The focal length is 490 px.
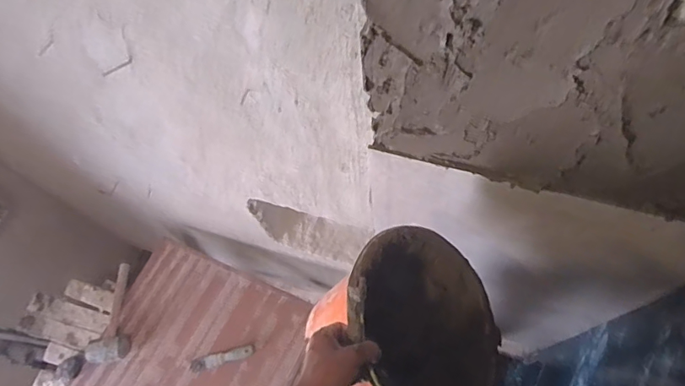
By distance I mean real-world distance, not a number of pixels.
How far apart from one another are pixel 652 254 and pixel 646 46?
0.526 m

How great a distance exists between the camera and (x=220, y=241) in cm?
183.9

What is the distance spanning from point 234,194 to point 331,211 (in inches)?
11.02

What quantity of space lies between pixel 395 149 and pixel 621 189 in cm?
32.7

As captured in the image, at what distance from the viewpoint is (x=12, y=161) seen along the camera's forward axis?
5.488 feet

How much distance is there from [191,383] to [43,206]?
35.22 inches

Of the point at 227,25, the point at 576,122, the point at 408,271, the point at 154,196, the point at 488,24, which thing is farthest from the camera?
the point at 154,196

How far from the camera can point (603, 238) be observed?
33.12 inches

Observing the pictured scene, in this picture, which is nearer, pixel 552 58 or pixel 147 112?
pixel 552 58

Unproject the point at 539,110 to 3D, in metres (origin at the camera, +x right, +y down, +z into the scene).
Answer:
(0.237, -0.100, 0.574)

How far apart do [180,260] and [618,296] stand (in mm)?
1283

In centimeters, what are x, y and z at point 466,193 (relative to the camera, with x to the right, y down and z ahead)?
(20.6, 0.0, 79.5)

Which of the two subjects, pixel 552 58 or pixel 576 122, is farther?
pixel 576 122

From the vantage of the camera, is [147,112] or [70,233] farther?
[70,233]

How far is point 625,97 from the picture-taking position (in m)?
0.512

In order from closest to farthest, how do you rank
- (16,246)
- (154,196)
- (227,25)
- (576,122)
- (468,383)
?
(576,122) < (227,25) < (468,383) < (154,196) < (16,246)

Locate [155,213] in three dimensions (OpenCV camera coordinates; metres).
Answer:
(-0.604, 0.065, 1.627)

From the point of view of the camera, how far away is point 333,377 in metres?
0.542

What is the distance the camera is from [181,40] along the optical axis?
0.690 meters

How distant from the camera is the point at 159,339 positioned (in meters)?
1.562

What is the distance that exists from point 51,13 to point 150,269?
1.058 meters

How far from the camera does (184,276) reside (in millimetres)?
1630

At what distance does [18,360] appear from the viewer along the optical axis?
6.326 ft
